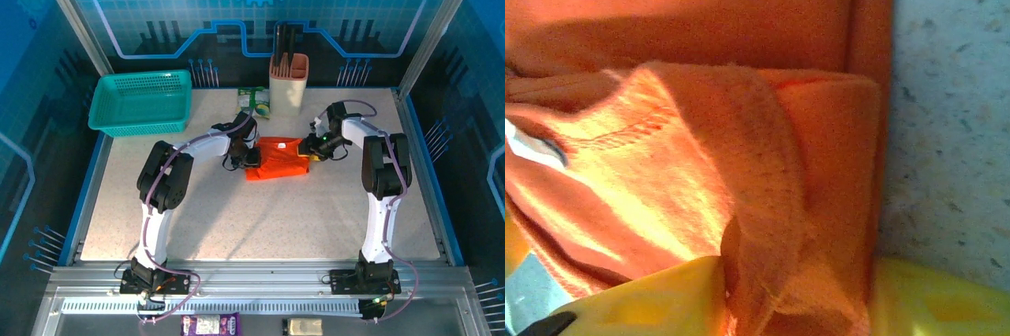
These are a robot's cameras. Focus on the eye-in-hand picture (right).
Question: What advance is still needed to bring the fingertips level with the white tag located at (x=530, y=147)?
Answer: 0.021 meters.

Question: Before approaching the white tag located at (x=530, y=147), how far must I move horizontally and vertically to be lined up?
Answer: Left by 0.074 meters, up by 0.026 meters.

